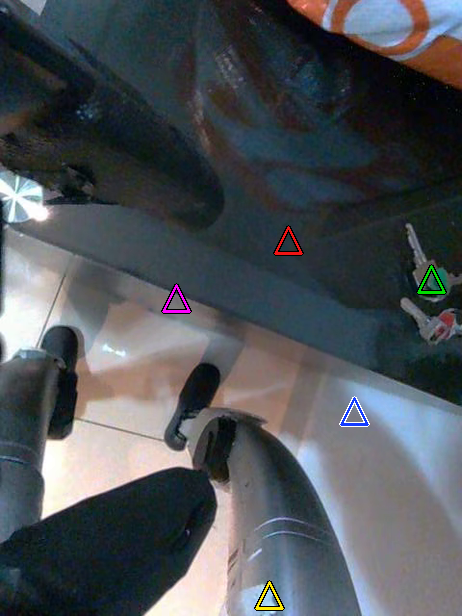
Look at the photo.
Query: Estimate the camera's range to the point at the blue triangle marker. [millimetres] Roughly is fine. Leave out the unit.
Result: 695
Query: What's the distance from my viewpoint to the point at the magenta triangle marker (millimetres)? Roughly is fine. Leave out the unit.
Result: 271
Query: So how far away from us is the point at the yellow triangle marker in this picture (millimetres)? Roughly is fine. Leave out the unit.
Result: 268
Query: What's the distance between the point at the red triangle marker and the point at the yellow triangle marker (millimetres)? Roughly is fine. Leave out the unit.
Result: 244
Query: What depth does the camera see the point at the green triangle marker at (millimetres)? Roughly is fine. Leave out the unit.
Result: 283
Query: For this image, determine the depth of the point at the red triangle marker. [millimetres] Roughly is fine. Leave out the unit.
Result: 261
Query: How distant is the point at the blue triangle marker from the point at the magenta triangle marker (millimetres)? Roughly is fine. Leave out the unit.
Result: 530
